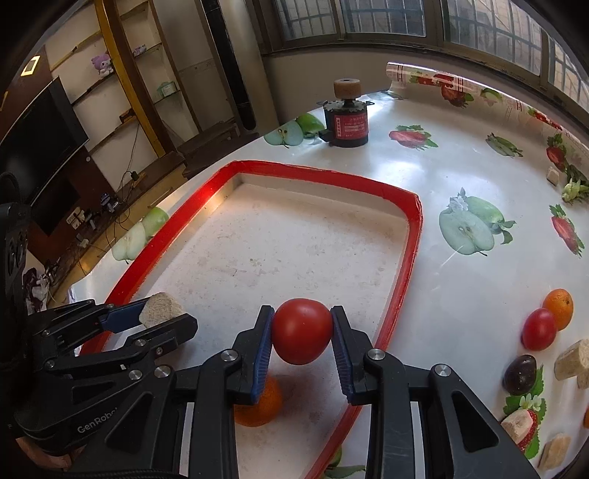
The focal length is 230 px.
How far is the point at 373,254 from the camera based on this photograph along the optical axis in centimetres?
16.8

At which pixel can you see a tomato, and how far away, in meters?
(301,331), 0.100 meters

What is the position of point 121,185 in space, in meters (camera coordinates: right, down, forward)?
(-1.526, -0.584, 1.418)

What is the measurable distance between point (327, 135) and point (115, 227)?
162.3cm

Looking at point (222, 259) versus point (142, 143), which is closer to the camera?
point (222, 259)

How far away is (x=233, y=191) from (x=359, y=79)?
140.8 centimetres

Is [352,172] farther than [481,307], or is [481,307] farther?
[352,172]

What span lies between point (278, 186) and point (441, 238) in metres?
0.166

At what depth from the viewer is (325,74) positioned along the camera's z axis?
1217 mm

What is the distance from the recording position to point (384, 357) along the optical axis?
74 mm

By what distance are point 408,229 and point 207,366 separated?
0.169 meters

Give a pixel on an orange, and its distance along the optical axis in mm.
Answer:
[263, 409], 95 mm

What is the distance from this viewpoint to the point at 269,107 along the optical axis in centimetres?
160.8

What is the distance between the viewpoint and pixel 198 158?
1.036 meters

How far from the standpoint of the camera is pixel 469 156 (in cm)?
23.0

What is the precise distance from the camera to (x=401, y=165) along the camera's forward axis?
23.4cm

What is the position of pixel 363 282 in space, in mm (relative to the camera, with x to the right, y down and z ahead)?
(45, 20, 156)

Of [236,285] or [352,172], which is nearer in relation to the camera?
[236,285]

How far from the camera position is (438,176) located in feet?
0.698
